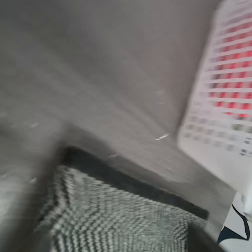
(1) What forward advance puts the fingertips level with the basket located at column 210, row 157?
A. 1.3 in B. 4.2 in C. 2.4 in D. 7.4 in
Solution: B
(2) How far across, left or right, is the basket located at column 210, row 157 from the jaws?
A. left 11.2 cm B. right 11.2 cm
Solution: B
